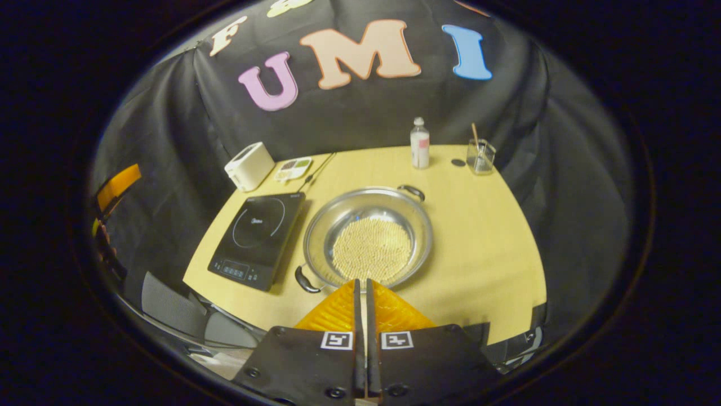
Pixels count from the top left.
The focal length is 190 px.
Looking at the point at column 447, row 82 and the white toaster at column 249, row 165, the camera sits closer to the point at column 447, row 82.
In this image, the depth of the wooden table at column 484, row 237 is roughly 36.0 cm.
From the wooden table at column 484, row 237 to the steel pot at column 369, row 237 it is 28.9 cm.
